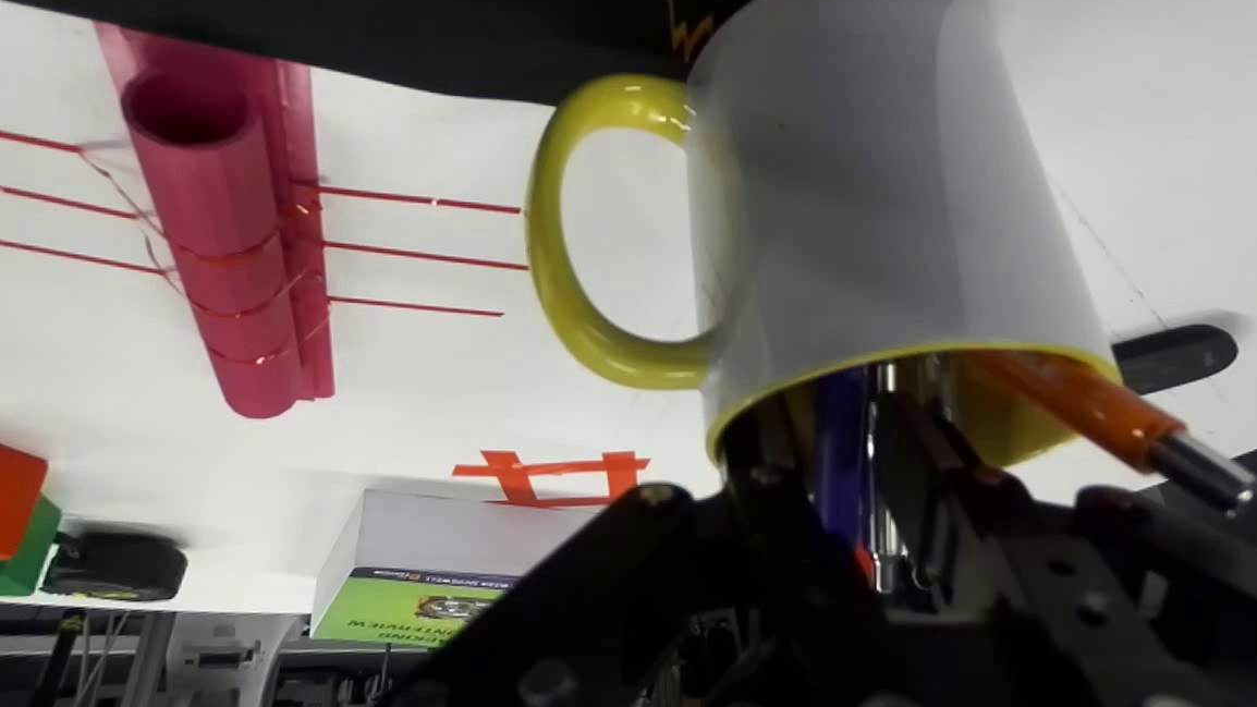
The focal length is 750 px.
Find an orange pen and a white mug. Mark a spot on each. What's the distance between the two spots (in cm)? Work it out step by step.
Orange pen: at (1088, 405), depth ≈ 12.1 cm
White mug: at (849, 177), depth ≈ 13.9 cm
Offset across the image ≈ 5.4 cm
Depth offset = 13.9 - 12.1 = 1.8 cm
Total distance = √(offset across the image² + depth offset²) = √(5.4² + 1.8²) = 5.7 cm
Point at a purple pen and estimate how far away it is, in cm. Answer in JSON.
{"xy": [840, 437], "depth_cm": 15.4}
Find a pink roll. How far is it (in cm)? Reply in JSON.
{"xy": [224, 232], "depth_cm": 19.5}
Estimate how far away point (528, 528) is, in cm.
48.1
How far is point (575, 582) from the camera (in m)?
0.101
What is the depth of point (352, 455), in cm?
39.7
